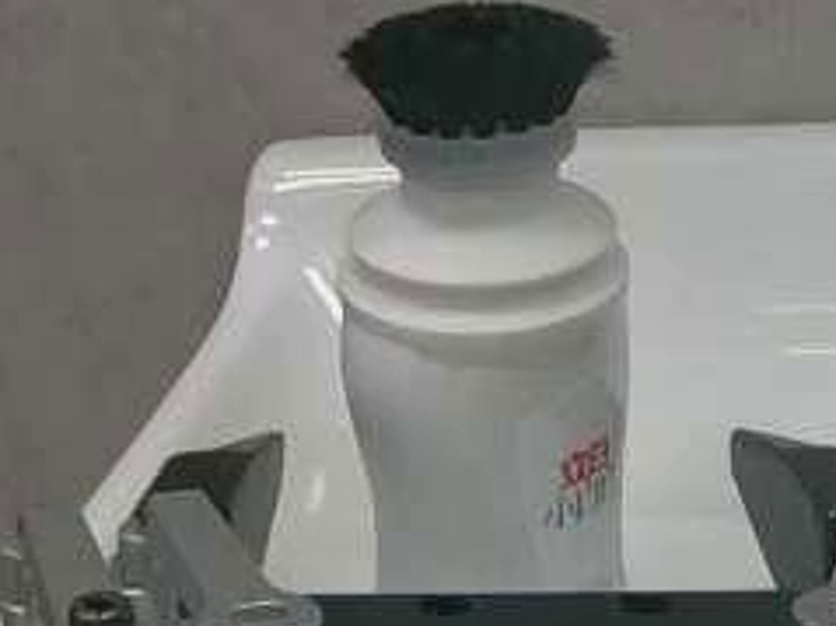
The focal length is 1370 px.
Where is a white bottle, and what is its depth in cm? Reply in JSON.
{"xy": [480, 281], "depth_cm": 17.0}
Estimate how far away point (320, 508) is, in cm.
31.1
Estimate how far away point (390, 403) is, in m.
0.179
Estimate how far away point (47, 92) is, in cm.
40.6
